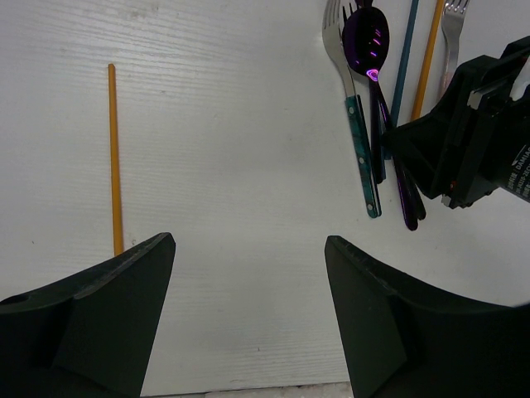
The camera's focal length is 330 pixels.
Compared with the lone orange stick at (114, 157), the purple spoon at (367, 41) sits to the right in the photo.
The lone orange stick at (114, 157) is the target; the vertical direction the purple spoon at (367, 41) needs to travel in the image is down.
